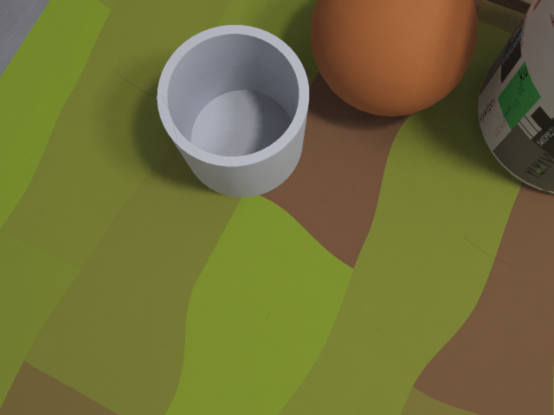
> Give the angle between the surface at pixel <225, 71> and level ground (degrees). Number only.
88
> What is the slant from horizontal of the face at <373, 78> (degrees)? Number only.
63
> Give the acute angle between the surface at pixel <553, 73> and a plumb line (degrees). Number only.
0
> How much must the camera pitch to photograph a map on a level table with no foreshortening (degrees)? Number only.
14
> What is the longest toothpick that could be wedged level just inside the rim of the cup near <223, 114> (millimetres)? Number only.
49
